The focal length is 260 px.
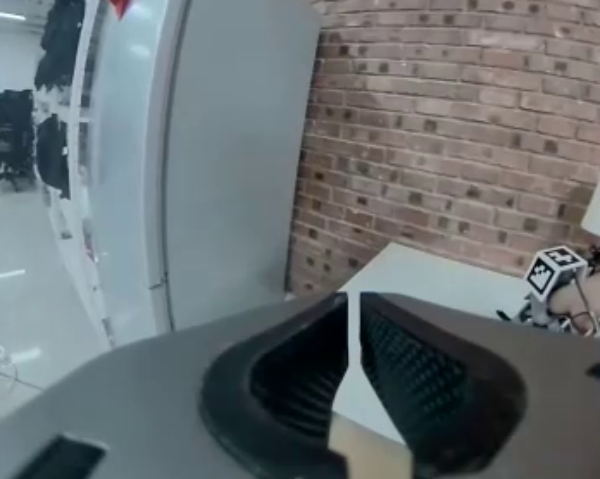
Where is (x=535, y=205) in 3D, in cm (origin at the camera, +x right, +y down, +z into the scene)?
(66.0, -5.3, 55.9)

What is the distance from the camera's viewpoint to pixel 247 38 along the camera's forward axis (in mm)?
523

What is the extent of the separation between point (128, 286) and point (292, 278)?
2.132 feet

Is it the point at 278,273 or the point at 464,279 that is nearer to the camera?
the point at 464,279

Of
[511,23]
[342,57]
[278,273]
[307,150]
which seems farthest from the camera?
[278,273]

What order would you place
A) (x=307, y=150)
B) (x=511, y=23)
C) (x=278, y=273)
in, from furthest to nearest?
(x=278, y=273), (x=307, y=150), (x=511, y=23)

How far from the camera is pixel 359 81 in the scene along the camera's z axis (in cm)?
74.4

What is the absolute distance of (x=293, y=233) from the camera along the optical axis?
110.1 cm

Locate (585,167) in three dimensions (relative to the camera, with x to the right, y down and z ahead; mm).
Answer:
(773, -136, 438)

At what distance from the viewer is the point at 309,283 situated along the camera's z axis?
44.55 inches

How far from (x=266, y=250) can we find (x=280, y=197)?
0.192 meters

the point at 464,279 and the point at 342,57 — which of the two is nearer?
the point at 464,279

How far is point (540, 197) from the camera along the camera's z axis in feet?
1.778

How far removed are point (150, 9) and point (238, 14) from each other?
0.675ft

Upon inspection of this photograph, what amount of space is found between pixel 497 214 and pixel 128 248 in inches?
39.34

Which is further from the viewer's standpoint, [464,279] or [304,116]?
[304,116]

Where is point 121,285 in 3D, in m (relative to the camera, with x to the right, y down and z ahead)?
(-0.519, 0.156, 0.738)

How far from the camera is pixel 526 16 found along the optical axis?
0.372 meters

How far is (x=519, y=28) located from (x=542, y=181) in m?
0.465

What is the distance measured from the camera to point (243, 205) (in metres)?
0.765

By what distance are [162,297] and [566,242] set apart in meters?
1.096

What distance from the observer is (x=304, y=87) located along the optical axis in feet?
2.506

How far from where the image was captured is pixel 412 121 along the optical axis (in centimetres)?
68.8
